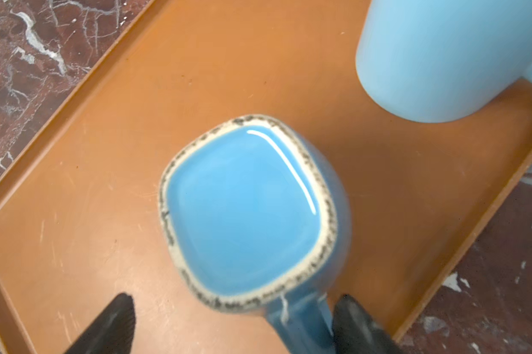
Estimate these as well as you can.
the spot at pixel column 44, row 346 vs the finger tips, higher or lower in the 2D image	lower
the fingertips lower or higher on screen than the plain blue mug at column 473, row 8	lower
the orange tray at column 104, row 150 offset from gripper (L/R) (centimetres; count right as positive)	-9.8
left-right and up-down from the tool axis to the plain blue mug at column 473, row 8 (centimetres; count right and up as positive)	8.9, 8.1
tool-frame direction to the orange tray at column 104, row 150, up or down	down
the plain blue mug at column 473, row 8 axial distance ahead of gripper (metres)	0.049
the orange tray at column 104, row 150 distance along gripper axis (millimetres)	144
